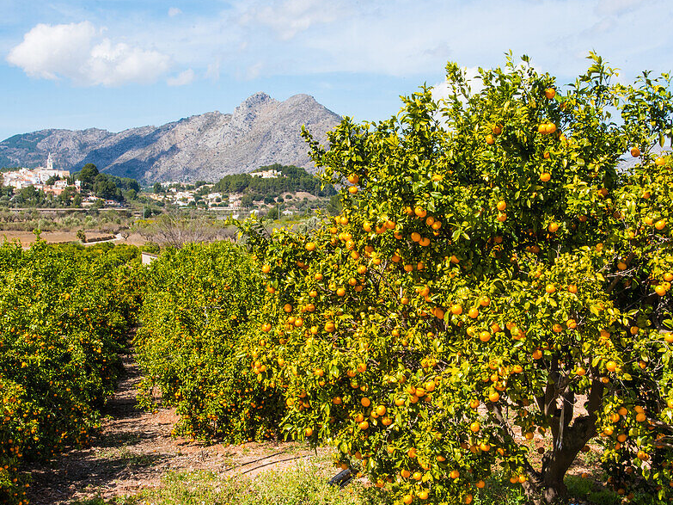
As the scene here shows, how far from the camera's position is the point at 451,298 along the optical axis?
3.61m

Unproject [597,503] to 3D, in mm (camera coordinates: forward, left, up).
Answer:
(6317, -2898, -2791)

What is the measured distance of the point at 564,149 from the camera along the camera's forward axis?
13.0ft

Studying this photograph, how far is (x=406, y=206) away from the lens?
12.8 feet

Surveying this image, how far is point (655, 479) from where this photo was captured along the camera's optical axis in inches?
156

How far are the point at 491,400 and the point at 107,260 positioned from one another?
64.1 ft

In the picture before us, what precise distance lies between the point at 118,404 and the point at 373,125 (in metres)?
10.4

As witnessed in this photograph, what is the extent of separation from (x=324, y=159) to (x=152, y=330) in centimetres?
753

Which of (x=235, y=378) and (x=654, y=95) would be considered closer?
(x=654, y=95)

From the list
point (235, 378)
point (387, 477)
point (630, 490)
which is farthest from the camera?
point (235, 378)

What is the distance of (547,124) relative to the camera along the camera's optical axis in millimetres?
3968

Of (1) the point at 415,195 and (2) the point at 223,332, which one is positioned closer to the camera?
(1) the point at 415,195

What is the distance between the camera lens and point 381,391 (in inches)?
164

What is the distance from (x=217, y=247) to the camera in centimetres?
1718

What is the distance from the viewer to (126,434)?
10.3m

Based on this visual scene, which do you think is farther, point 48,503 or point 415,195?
point 48,503

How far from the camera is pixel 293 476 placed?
20.3 feet

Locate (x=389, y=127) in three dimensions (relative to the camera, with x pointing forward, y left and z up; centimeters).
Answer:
(447, -42, 98)

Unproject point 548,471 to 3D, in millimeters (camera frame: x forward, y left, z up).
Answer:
(5568, -2080, -2145)

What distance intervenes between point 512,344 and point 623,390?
1.06 metres

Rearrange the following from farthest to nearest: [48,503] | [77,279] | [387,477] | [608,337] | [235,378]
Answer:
[77,279] → [235,378] → [48,503] → [387,477] → [608,337]

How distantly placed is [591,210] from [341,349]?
6.49 feet

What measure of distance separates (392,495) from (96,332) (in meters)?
9.26
